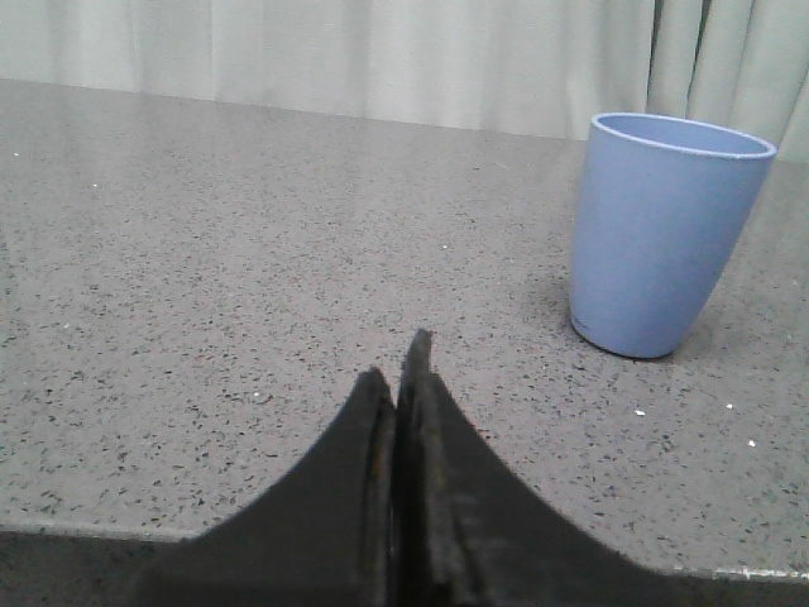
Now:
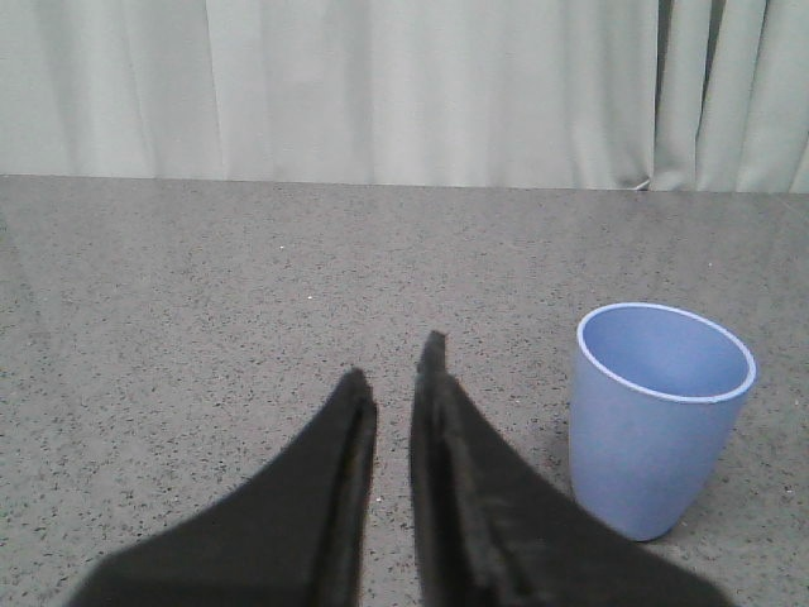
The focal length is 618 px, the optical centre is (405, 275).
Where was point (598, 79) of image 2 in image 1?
[596, 26]
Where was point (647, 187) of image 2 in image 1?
hidden
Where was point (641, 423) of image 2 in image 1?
[658, 188]
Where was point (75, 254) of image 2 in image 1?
[52, 133]
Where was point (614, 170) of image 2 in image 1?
hidden
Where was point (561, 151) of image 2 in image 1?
[555, 99]
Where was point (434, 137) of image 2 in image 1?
[430, 74]
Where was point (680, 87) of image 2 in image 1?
[675, 40]
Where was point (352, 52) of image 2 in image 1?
out of view
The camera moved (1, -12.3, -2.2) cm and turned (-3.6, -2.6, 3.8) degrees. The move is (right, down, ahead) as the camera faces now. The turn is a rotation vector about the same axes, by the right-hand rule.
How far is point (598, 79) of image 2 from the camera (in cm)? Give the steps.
Match in image 1: (596, 26)
Lens distortion: small
With the camera's turn undone = (596, 26) rotated by (3.6, 2.6, -3.8) degrees = (614, -38)
Disparity in y = -38 - 79 = -117 px
Pixels from centre = -38 - 275 = -313 px
Depth = (focal length × move down - pixels from centre × move ahead) / disparity = (618 × (-12.3) - (-313) × (-2.2)) / (-117) = (-7601.4 - 688.6) / (-117) = -8290 / (-117) = 70.9 cm
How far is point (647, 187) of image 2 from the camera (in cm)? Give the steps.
Match in image 1: hidden, so can't triangulate
Depth by eye ≈ 77.6 cm
